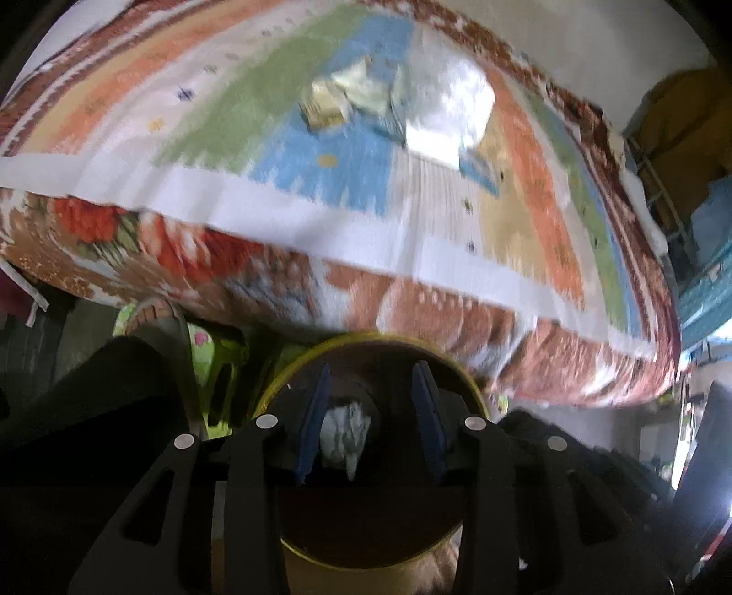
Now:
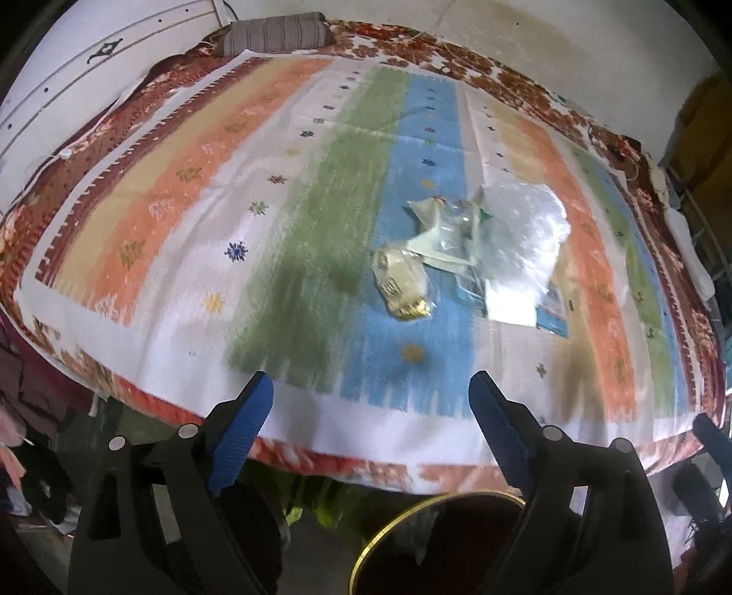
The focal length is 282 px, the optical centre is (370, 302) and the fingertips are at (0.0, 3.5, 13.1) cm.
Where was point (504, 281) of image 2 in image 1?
[423, 116]
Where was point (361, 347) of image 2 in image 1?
[276, 147]
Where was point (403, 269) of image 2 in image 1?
[326, 94]
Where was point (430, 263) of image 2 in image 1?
[354, 102]
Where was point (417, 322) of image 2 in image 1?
[335, 139]
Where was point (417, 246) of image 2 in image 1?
[340, 80]
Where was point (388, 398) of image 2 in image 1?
[296, 186]
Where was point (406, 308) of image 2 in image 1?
[324, 120]
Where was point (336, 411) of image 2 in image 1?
[241, 190]
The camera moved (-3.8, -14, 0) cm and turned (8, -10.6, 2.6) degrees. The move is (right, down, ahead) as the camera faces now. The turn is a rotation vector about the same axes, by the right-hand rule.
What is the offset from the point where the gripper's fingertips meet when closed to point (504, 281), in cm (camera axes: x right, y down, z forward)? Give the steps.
In image 1: (423, 116)
Lens distortion: too large to triangulate
Depth ≈ 25.1 cm
Right of the camera ≈ 13.0 cm
Down from the camera ≈ -2.0 cm
Offset = (right, down, depth) - fingertips = (13.0, -2.0, 25.1) - (0.0, 3.5, 13.1) = (13.0, -5.5, 12.0) cm
Between the fingers? no
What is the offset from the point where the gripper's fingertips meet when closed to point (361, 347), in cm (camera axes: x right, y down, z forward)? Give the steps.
In image 1: (276, 147)
Lens distortion: too large to triangulate
Depth ≈ 23.9 cm
Right of the camera = (x - centre x) · depth / focal length = (361 - 370) · 23.9 / 282 = -0.8 cm
Down from the camera = (y - centre y) · depth / focal length = (347 - 302) · 23.9 / 282 = 3.8 cm
Offset = (right, down, depth) - fingertips = (-0.8, 3.8, 23.9) - (0.0, 3.5, 13.1) = (-0.8, 0.3, 10.8) cm
Between the fingers? no
